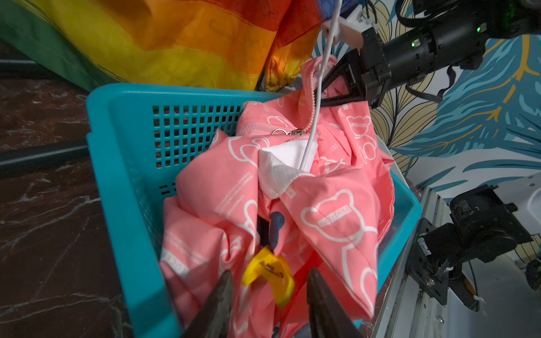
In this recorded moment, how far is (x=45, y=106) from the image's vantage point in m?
0.247

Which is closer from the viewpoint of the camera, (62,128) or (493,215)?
(62,128)

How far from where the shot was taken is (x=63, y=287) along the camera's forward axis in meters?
0.157

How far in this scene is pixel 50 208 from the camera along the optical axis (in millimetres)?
186

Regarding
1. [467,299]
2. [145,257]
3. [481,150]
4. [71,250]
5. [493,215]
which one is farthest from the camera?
[481,150]

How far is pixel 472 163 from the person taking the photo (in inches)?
21.37

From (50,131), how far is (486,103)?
0.884m

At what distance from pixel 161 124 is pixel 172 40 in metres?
0.103

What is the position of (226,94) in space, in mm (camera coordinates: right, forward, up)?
(-55, 241, 88)

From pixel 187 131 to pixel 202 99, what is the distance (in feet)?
0.143

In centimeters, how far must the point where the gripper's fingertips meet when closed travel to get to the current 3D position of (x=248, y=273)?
1.1

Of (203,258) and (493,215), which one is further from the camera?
(493,215)

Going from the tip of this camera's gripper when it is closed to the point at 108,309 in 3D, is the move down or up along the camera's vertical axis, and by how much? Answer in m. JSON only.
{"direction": "down", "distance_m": 0.061}

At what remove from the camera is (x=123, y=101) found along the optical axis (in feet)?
0.577

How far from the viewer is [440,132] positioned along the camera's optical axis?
0.571m

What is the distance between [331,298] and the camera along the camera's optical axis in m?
0.073

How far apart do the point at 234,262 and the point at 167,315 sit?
3.9cm

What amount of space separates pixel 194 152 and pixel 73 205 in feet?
0.428

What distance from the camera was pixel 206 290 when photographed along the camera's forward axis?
0.103 m

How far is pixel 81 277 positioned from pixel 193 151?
158 mm

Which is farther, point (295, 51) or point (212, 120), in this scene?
point (295, 51)

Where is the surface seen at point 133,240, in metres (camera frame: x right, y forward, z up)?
(-0.078, 0.107, -0.038)

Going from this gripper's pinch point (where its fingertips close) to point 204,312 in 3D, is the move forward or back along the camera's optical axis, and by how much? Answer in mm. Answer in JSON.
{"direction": "back", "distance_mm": 28}

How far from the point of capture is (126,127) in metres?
0.187

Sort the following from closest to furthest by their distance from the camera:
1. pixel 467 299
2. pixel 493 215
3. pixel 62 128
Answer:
pixel 62 128 → pixel 493 215 → pixel 467 299

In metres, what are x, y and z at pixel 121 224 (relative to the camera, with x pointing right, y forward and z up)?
(-0.086, 0.110, -0.030)

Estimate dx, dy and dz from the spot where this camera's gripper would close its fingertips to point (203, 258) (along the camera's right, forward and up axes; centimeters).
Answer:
(-3.7, 1.1, 0.3)
